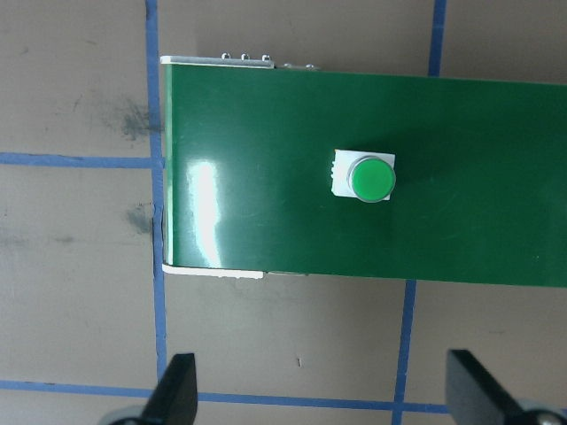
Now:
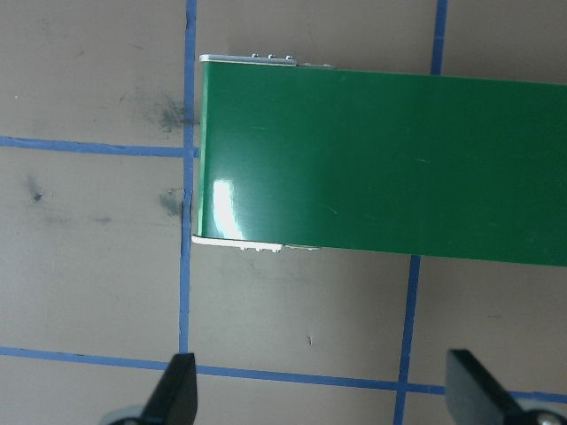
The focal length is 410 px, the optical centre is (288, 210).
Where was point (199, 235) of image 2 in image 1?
[171, 263]
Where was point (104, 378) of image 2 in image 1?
[79, 407]
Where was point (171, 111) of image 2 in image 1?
[134, 116]
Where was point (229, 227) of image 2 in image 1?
[203, 254]
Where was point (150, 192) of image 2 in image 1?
[115, 208]
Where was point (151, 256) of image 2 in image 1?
[120, 278]
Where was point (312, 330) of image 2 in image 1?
[301, 352]
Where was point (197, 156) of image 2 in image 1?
[165, 168]
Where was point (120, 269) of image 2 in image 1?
[88, 293]
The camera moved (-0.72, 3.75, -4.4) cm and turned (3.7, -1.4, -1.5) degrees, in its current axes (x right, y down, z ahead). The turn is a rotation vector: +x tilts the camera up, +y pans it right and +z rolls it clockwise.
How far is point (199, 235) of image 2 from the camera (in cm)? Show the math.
Match in image 1: (171, 263)
Lens distortion: small
Corrected for the turn = (171, 263) rotated by (-3.7, 1.4, 1.5) degrees = (179, 287)
Parallax in y = 287 − 235 = 52 px
Pixels from centre = 287 − 210 = 77 px
Depth = (focal length × move down − pixels from centre × move ahead) / parallax = (410 × 3.75 − 77 × (-4.4)) / 52 = (1537.5 − (-338.8)) / 52 = 1876.3 / 52 = 36.1 cm
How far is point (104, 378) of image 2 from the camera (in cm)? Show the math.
Match in image 1: (79, 407)
Lens distortion: small
Corrected for the turn = (79, 407) rotated by (-3.7, 1.4, 1.5) degrees = (79, 432)
Parallax in y = 432 − 378 = 54 px
Pixels from centre = 432 − 210 = 222 px
Depth = (focal length × move down − pixels from centre × move ahead) / parallax = (410 × 3.75 − 222 × (-4.4)) / 54 = (1537.5 − (-976.8)) / 54 = 2514.3 / 54 = 46.6 cm
